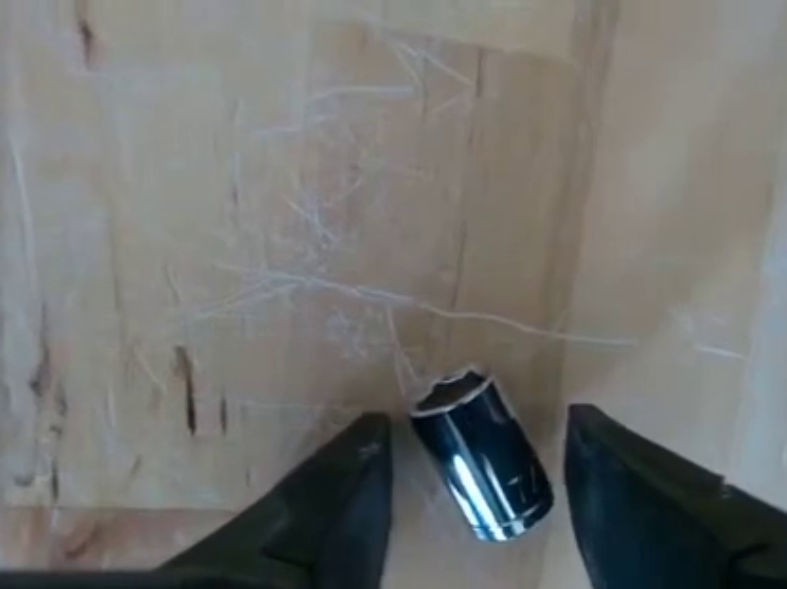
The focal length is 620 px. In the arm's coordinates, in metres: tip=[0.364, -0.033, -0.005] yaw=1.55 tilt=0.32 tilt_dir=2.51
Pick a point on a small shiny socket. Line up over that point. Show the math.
Small shiny socket: pixel (482, 457)
Going straight down, the gripper lands at: (470, 446)
Error right in the image ≈ -0.001 m
Error up in the image ≈ 0.001 m
Image right, in the arm's axes = (cos(yaw), sin(yaw)) = (cos(1.55), sin(1.55)) = (0.021, 1.000)
Image up, in the arm's axes = (-sin(yaw), cos(yaw)) = (-1.000, 0.021)
Move = error right × image right + error up × image up = -0.001 × (0.021, 1.000) + 0.001 × (-1.000, 0.021) = (-0.001, -0.001) m
New position = tip + move = (0.364, -0.033) + (-0.001, -0.001) = (0.363, -0.034) m
Distance to move = √((-0.001)² + (-0.001)²) = 0.001 m
Already lined up (within 0.02 m)? 0.001 < 0.02, so yes
